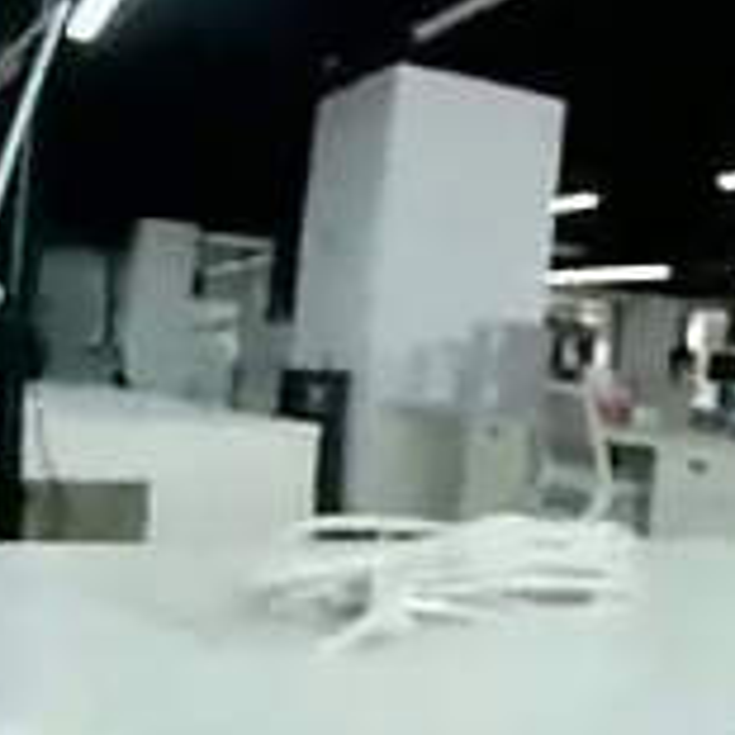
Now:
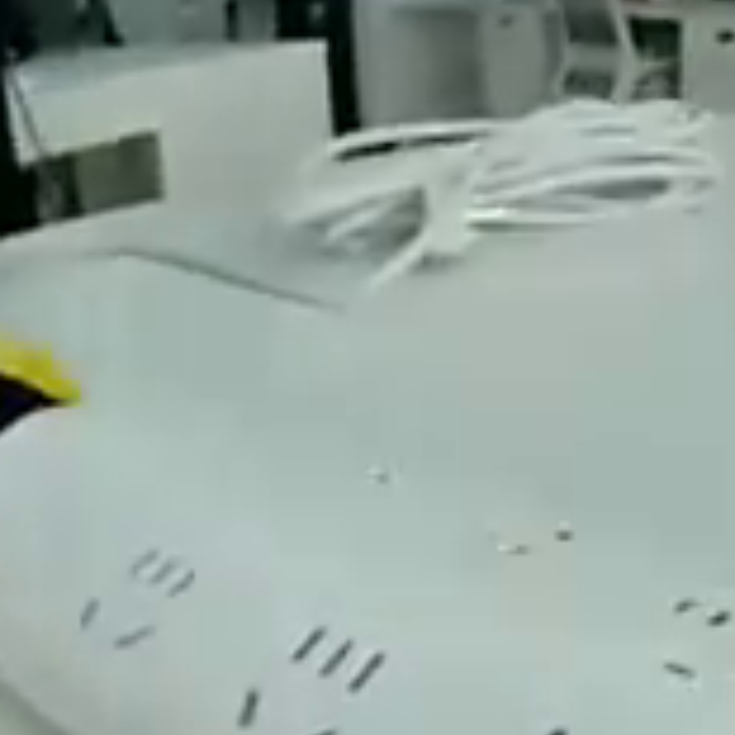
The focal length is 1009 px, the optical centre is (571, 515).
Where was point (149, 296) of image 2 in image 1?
[104, 624]
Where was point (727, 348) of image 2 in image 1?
[611, 734]
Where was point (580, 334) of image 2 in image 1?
[488, 712]
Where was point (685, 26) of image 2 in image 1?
[660, 453]
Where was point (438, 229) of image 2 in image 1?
[383, 612]
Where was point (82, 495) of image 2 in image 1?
out of view
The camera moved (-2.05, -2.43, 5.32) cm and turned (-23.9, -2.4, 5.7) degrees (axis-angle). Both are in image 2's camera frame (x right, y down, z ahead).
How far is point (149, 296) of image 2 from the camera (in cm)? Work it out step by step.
Match in image 1: (104, 624)
Lens distortion: too large to triangulate
Estimated depth ≈ 41.1 cm
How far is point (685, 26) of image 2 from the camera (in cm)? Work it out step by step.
Match in image 1: (660, 453)
Lens distortion: too large to triangulate
Estimated depth ≈ 275.5 cm
